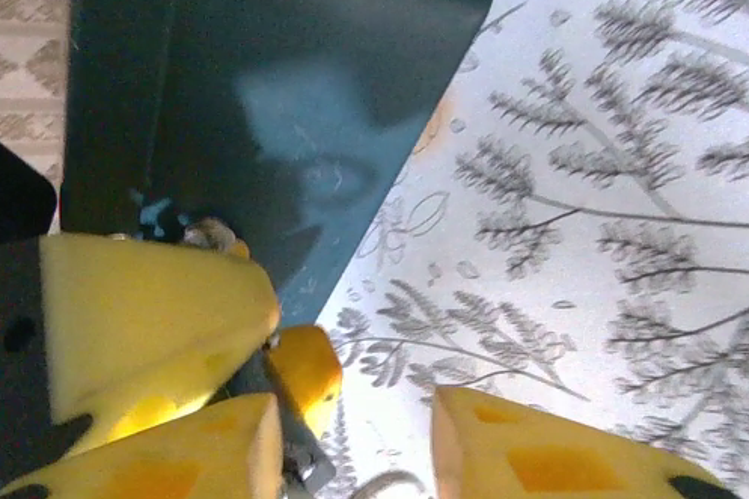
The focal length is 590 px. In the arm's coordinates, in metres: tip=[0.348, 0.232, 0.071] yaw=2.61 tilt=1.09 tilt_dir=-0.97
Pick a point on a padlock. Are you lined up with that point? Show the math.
Padlock: at (216, 234)
Going straight down, the gripper lands at: (587, 354)
Gap right in the image ≈ -0.042 m
Gap up in the image ≈ 0.026 m
Image right, in the arm's axes = (cos(yaw), sin(yaw)) = (cos(2.61), sin(2.61)) = (-0.862, 0.507)
Image up, in the arm's axes = (-sin(yaw), cos(yaw)) = (-0.507, -0.862)
Move = gap right × image right + gap up × image up = -0.042 × (-0.862, 0.507) + 0.026 × (-0.507, -0.862) = (0.023, -0.044) m
New position = tip + move = (0.348, 0.232) + (0.023, -0.044) = (0.371, 0.188) m
Length of the move = √(0.023² + (-0.044)²) = 0.050 m
Lined up (within 0.02 m)? 0.050 ≥ 0.02, so no
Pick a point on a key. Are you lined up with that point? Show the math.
Key: at (300, 463)
Going straight down, the gripper lands at: (587, 354)
Gap right in the image ≈ -0.015 m
Gap up in the image ≈ -0.014 m
Image right, in the arm's axes = (cos(yaw), sin(yaw)) = (cos(2.61), sin(2.61)) = (-0.862, 0.507)
Image up, in the arm's axes = (-sin(yaw), cos(yaw)) = (-0.507, -0.862)
Move = gap right × image right + gap up × image up = -0.015 × (-0.862, 0.507) + (-0.014) × (-0.507, -0.862) = (0.020, 0.004) m
New position = tip + move = (0.348, 0.232) + (0.020, 0.004) = (0.368, 0.236) m
Length of the move = √(0.020² + 0.004²) = 0.02040 m
Lined up (within 0.02 m)? 0.02040 ≥ 0.02, so no
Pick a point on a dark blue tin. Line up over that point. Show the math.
Dark blue tin: at (267, 44)
Going straight down, the gripper lands at: (587, 354)
Gap right in the image ≈ -0.015 m
Gap up in the image ≈ 0.061 m
Image right, in the arm's axes = (cos(yaw), sin(yaw)) = (cos(2.61), sin(2.61)) = (-0.862, 0.507)
Image up, in the arm's axes = (-sin(yaw), cos(yaw)) = (-0.507, -0.862)
Move = gap right × image right + gap up × image up = -0.015 × (-0.862, 0.507) + 0.061 × (-0.507, -0.862) = (-0.018, -0.060) m
New position = tip + move = (0.348, 0.232) + (-0.018, -0.060) = (0.330, 0.172) m
Length of the move = √((-0.018)² + (-0.060)²) = 0.063 m
Already lined up (within 0.02 m)? 0.063 ≥ 0.02, so no
